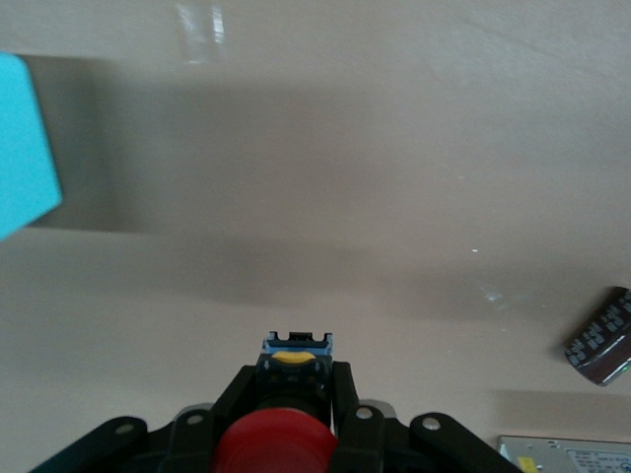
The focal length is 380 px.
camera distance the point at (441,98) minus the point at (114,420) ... 101 mm.
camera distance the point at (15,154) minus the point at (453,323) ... -53 mm.
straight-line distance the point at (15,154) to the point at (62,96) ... 45 mm.
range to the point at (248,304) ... 280 mm.
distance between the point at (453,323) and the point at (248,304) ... 147 mm.
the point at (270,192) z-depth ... 245 mm.
